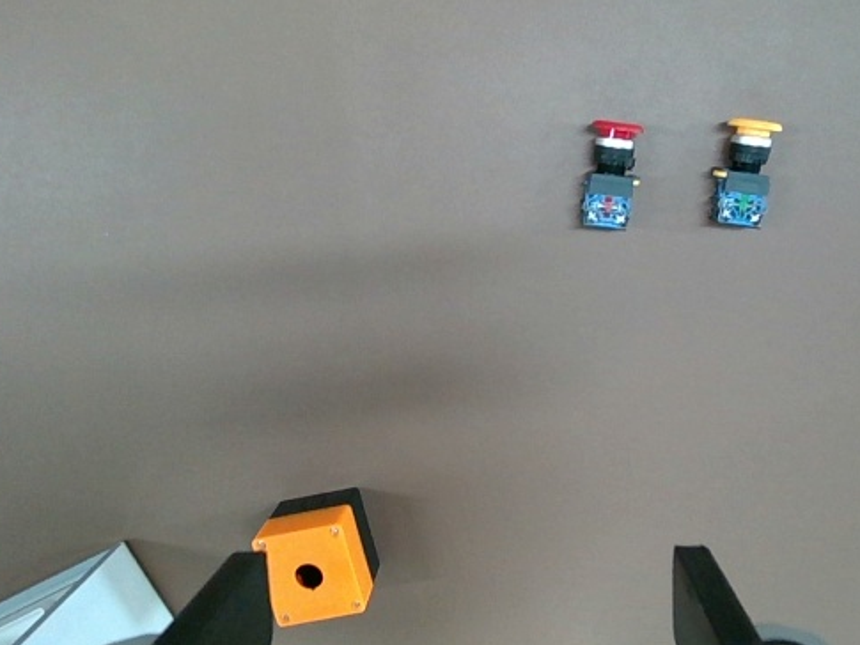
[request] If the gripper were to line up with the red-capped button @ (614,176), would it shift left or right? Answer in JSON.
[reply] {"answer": "right"}
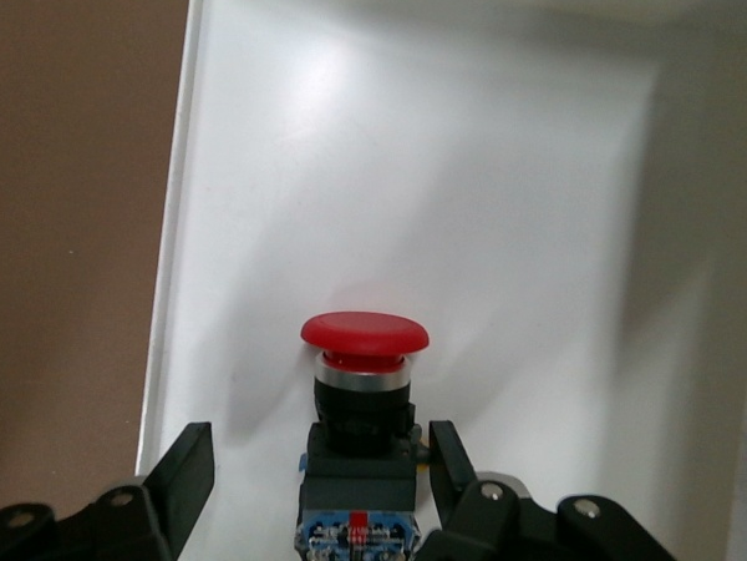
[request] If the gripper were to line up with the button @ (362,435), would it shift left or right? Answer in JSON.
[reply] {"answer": "right"}
